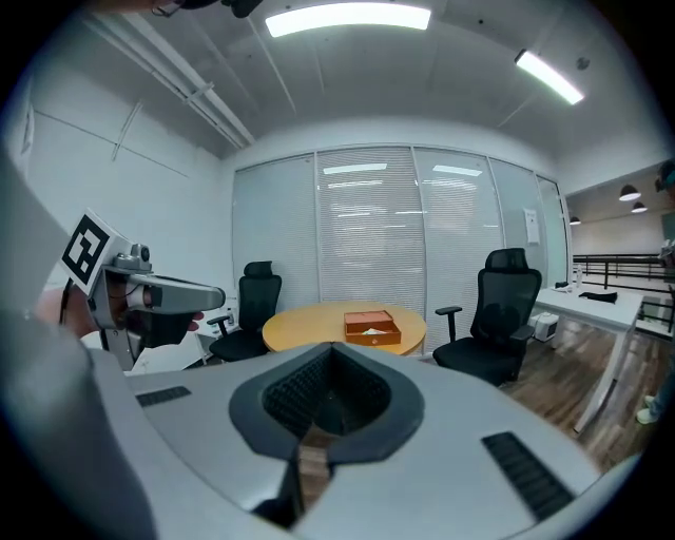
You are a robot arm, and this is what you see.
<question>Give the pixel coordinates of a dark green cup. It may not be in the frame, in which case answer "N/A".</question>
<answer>N/A</answer>
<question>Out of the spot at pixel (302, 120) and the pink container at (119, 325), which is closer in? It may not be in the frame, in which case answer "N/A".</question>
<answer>N/A</answer>
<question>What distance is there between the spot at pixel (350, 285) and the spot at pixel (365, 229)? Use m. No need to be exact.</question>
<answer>Straight-line distance, the spot at pixel (350, 285) to the spot at pixel (365, 229): 0.6m.</answer>
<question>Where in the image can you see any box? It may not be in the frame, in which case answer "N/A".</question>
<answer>(370, 322)</answer>
